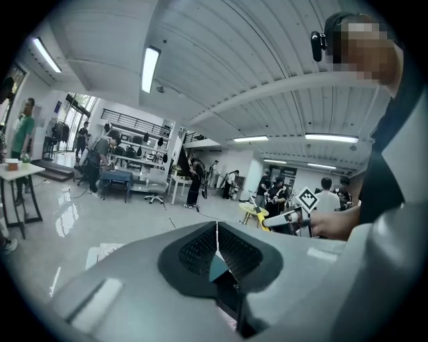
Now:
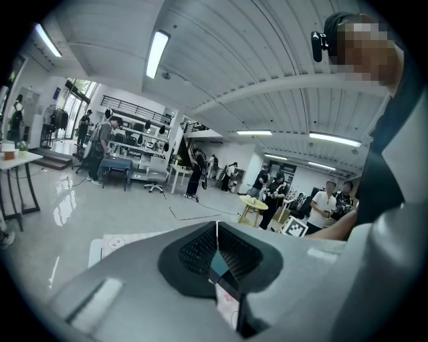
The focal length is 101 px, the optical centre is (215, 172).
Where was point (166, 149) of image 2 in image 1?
[165, 161]
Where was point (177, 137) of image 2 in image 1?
[176, 147]
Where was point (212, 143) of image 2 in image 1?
[212, 151]
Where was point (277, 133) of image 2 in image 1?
[273, 137]
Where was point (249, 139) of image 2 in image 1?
[247, 145]
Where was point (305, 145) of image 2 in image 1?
[303, 147]
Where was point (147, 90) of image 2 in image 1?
[144, 104]
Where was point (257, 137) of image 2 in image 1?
[254, 143]
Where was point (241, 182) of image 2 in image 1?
[242, 189]
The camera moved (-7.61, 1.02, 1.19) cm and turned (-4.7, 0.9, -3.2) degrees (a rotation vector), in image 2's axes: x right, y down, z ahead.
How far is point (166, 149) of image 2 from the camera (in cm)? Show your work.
In image 1: (165, 161)
Lens distortion: small
Without the rotation = (165, 161) rotated by (4.7, -0.9, 3.2) degrees = (163, 150)
Disparity in x = 163 - 166 = -3 px, too small to triangulate
Depth: about 277.9 cm
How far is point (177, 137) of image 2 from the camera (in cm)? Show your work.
In image 1: (176, 147)
Lens distortion: small
Without the rotation = (176, 147) rotated by (4.7, -0.9, 3.2) degrees = (175, 136)
Disparity in x = 175 - 177 = -2 px, too small to triangulate
Depth: about 523.2 cm
